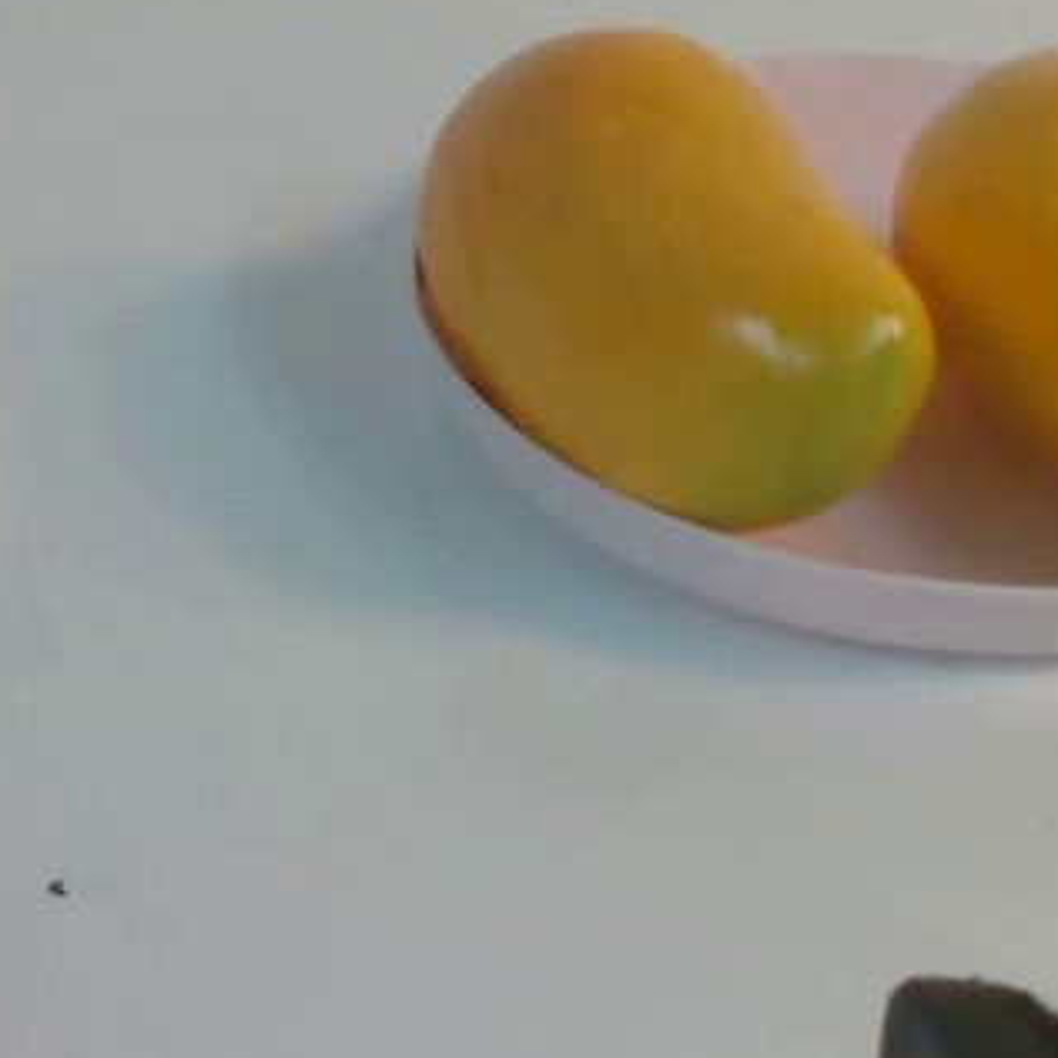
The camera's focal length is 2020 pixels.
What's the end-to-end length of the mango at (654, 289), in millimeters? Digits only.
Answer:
92
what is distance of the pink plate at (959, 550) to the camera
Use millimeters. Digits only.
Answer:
333
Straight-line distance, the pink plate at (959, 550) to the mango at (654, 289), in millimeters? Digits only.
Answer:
75
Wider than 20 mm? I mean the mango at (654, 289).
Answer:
Yes
